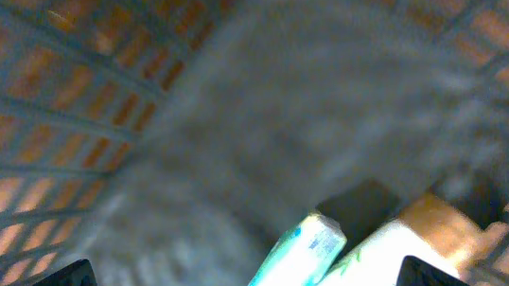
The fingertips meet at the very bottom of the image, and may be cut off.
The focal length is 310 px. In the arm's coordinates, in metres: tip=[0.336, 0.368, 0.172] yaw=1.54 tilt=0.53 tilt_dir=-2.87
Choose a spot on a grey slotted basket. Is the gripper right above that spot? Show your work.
Grey slotted basket: pixel (65, 62)
Spot straight below the gripper: (279, 220)
Error right in the image ≈ -0.099 m
Error up in the image ≈ 0.087 m
Image right, in the arm's axes = (cos(yaw), sin(yaw)) = (cos(1.54), sin(1.54)) = (0.031, 1.000)
Image up, in the arm's axes = (-sin(yaw), cos(yaw)) = (-1.000, 0.031)
Move = error right × image right + error up × image up = -0.099 × (0.031, 1.000) + 0.087 × (-1.000, 0.031) = (-0.090, -0.096) m
Target = tip + move = (0.336, 0.368) + (-0.090, -0.096) = (0.246, 0.272) m
Length of the move = √((-0.090)² + (-0.096)²) = 0.132 m
Lined up (within 0.02 m)? 0.132 ≥ 0.02, so no
